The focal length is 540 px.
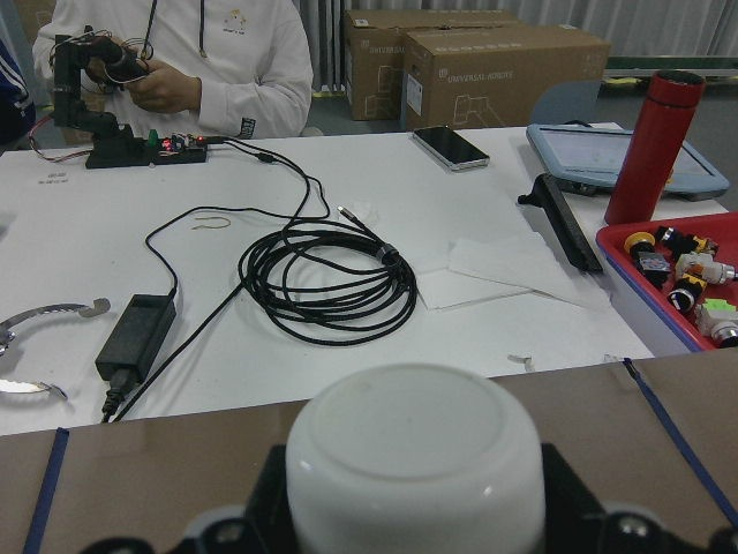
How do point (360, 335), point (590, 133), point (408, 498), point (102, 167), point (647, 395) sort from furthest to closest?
point (590, 133) > point (102, 167) > point (360, 335) > point (647, 395) > point (408, 498)

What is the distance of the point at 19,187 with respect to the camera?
0.85 meters

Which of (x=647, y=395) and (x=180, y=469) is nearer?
(x=180, y=469)

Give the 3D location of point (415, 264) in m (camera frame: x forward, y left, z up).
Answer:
(0.719, -0.059, 0.016)

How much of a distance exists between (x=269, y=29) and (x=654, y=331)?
3.384ft

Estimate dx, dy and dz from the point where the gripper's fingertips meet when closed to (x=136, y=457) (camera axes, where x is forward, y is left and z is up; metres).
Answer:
(0.242, 0.188, -0.078)

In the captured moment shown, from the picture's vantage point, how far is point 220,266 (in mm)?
709

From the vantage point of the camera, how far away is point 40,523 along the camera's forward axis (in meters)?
0.36

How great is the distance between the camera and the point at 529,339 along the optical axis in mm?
616

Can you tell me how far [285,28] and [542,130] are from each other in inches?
25.63

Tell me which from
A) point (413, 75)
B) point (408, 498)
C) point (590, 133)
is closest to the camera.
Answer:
point (408, 498)

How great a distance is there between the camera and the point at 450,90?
2426 mm

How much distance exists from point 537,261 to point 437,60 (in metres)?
1.85

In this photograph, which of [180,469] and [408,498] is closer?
[408,498]

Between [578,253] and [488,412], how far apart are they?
0.64 metres

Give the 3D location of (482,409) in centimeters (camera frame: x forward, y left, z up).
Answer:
(12.7, -2.6, -3.1)

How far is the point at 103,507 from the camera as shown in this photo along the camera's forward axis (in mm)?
372

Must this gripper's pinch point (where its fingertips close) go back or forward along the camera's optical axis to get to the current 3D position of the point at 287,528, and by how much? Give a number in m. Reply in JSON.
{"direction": "back", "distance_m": 0.029}

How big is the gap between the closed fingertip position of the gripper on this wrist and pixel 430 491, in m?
0.06

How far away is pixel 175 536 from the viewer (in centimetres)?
35.8

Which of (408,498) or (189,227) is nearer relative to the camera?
(408,498)

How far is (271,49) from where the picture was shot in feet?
4.04

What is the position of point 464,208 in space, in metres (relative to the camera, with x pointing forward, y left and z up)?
(0.834, -0.144, 0.107)

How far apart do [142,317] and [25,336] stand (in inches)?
5.47

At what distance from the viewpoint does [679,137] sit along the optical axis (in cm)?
70.3

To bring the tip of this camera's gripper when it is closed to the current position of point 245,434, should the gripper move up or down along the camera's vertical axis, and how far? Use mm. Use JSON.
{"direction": "down", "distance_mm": 66}

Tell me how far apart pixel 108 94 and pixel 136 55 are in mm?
112
